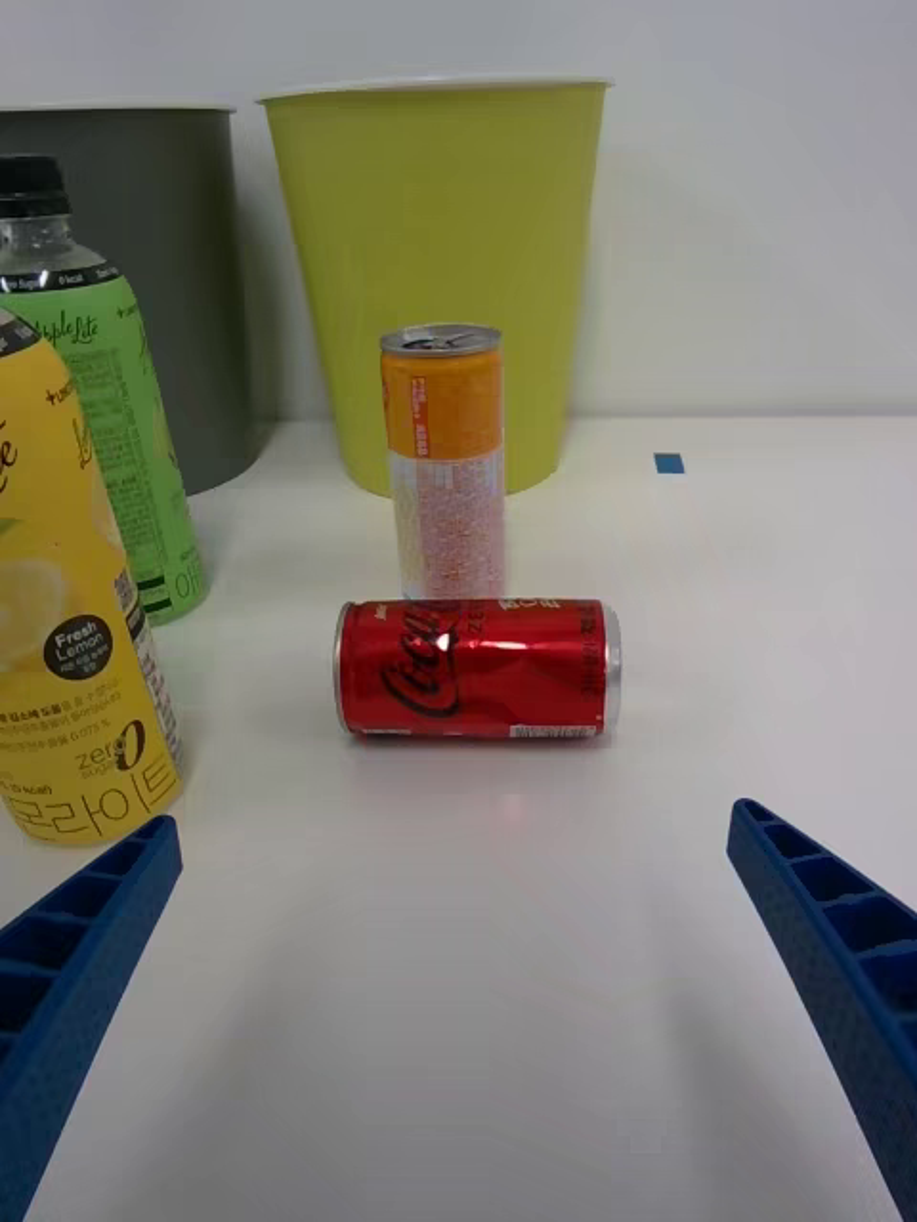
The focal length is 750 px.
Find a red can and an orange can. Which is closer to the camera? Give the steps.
Red can: at (478, 671), depth: about 27.1 cm
Orange can: at (446, 459), depth: about 31.5 cm
Depths: 27.1 < 31.5
Answer: red can
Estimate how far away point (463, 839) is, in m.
0.259
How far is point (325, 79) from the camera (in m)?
0.495
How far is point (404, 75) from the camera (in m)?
0.491
